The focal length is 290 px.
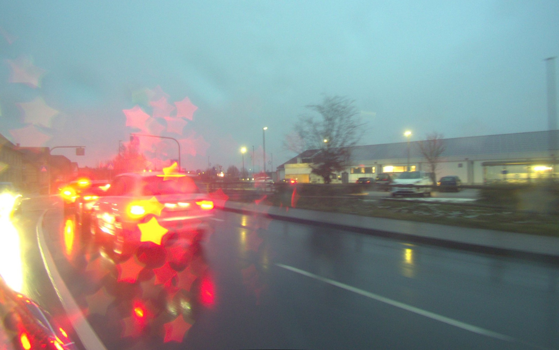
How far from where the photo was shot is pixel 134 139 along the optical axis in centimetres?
2936

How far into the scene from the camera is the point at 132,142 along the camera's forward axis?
2926cm

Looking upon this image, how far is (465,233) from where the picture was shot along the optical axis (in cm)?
786

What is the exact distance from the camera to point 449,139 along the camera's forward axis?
97.9 ft

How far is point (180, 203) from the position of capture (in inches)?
222

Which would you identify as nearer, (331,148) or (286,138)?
(331,148)

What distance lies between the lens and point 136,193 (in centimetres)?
535

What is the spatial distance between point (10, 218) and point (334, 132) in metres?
17.6

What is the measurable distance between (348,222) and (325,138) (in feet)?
38.8

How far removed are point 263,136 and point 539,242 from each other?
939 inches

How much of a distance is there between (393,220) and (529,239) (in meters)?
3.51

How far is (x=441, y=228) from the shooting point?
8.40 meters

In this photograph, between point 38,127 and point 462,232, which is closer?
point 462,232

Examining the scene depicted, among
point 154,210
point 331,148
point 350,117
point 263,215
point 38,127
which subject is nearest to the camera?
point 154,210

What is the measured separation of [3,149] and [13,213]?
39.9 metres

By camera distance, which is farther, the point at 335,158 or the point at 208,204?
the point at 335,158

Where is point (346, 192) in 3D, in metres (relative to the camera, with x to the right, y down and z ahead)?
(4.90, 1.25, 20.01)

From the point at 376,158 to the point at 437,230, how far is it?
39.4m

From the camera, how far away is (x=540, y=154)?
34524 millimetres

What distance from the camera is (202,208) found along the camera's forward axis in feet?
19.7

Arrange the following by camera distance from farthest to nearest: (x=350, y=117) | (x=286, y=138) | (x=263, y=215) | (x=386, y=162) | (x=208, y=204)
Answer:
(x=386, y=162)
(x=286, y=138)
(x=350, y=117)
(x=263, y=215)
(x=208, y=204)

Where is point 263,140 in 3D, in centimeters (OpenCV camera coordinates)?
(-112, -325, 2866)

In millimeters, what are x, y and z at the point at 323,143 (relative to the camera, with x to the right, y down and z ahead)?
(3436, -2073, 20454)
